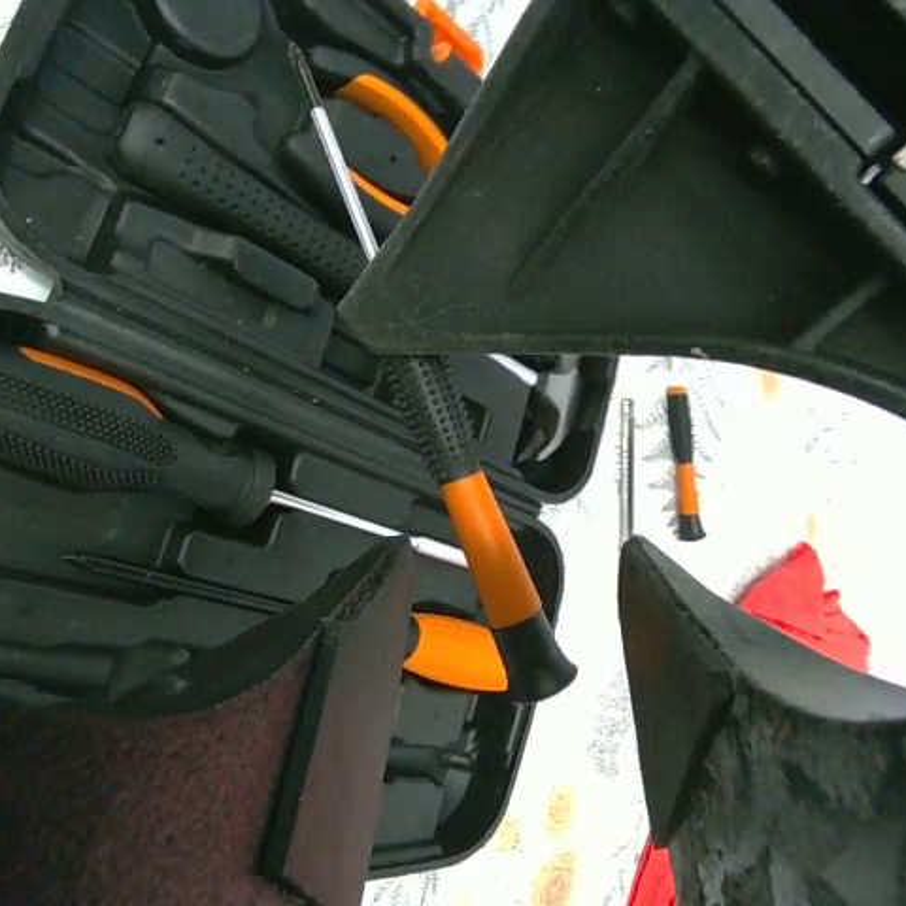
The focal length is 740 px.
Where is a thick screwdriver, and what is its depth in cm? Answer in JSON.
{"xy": [38, 410], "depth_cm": 18.4}
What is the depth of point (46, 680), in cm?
19.9
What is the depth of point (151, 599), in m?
0.22
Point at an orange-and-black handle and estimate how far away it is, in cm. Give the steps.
Pixel: (680, 401)
Endpoints: (674, 386), (692, 541)
Apparent size = sqrt((692 - 674)^2 + (541 - 386)^2) = 156 px
Physical size: about 9.5 cm
Depth = focal length * physical size / apparent size = 740 * 9.5 / 156 = 45.1 cm
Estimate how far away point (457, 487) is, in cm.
15.0
